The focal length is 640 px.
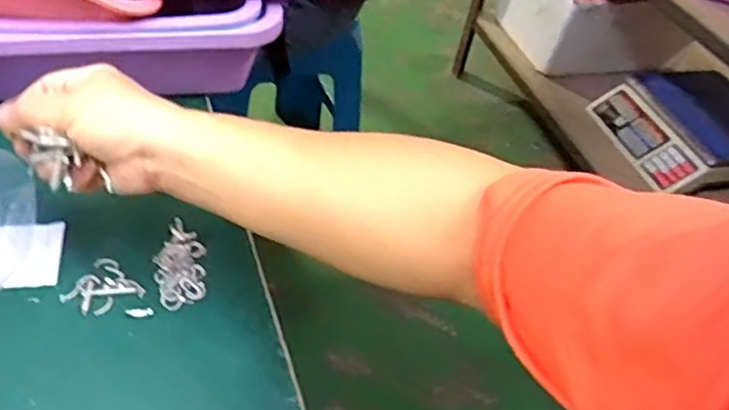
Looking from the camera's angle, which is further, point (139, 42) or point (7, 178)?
point (139, 42)

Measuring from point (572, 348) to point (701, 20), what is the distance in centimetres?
96.5

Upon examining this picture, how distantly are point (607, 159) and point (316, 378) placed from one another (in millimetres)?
714

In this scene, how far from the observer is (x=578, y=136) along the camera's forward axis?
4.600ft

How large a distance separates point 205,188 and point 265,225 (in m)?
0.041

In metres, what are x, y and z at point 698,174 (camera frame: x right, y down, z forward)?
(0.576, -0.060, 1.233)

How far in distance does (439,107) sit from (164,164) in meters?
1.359

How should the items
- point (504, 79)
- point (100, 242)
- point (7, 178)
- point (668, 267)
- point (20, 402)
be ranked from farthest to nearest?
1. point (504, 79)
2. point (100, 242)
3. point (7, 178)
4. point (20, 402)
5. point (668, 267)

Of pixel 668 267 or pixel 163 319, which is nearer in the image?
pixel 668 267

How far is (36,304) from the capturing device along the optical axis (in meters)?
0.400

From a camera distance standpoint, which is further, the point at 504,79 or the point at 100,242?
the point at 504,79

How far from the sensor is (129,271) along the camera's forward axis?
42.6 centimetres

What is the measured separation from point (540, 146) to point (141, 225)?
1.260m

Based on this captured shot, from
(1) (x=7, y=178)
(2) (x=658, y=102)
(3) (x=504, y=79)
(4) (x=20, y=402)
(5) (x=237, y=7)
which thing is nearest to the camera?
(4) (x=20, y=402)

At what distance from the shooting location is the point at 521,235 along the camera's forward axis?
0.302 m

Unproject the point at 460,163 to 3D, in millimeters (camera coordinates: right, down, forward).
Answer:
(49, -23, 354)

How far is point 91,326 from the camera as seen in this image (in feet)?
1.301

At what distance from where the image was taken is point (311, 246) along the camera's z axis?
368 mm

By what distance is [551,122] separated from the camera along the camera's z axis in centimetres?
144.3

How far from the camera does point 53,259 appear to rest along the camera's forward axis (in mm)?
424

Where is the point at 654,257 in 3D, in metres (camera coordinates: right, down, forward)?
(0.101, 0.017, 0.251)

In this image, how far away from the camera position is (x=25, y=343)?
382 mm

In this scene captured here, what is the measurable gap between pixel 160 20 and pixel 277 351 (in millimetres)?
267
